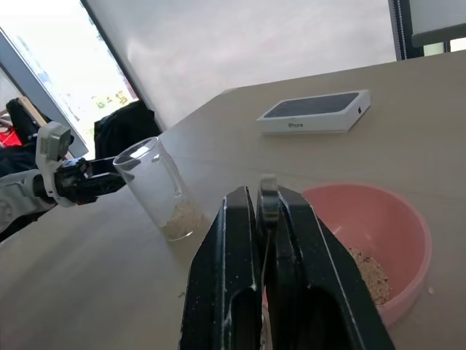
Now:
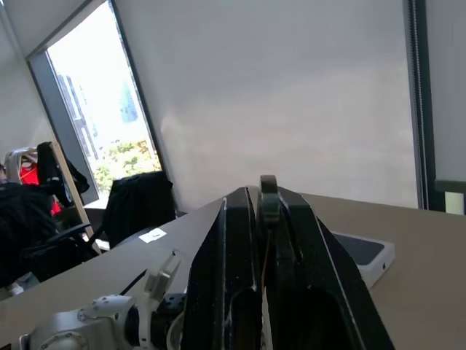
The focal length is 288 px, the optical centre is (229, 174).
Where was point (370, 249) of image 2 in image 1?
[345, 98]
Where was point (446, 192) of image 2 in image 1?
[425, 46]
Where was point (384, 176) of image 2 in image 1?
[360, 46]
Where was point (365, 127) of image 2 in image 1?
out of view
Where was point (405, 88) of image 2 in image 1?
out of view
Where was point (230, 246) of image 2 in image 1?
on the gripper
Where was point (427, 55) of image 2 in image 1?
out of view
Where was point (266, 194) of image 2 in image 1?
on the gripper
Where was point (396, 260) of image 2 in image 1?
[372, 106]
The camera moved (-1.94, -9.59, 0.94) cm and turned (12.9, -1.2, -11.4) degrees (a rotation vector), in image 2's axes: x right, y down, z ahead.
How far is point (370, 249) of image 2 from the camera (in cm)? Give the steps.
In image 1: (345, 98)
Lens distortion: small
Without the rotation = (345, 98) rotated by (-12.9, 1.2, 11.4) degrees = (355, 188)
Disparity in y = 188 − 249 = -61 px
Pixels from centre = 188 − 174 = 14 px
Depth = (focal length × move down − pixels from centre × move ahead) ÷ disparity = (288 × (-9.59) − 14 × 0.94) ÷ (-61) = (-2761.92 − 13.16) ÷ (-61) = -2775.08 ÷ (-61) = 45.5 cm
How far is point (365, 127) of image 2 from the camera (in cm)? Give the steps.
In image 1: out of view, so can't triangulate
Depth by eye ≈ 81.6 cm
